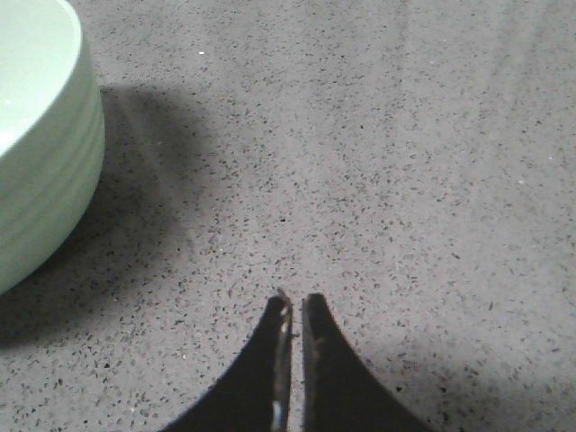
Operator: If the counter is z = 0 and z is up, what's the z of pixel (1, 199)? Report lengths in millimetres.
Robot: around 82 millimeters
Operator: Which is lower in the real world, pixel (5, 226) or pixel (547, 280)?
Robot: pixel (547, 280)
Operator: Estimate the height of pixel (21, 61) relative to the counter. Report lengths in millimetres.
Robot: around 55 millimeters
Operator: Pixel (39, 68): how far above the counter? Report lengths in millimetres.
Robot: around 53 millimeters
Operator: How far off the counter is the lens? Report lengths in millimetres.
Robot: around 190 millimeters
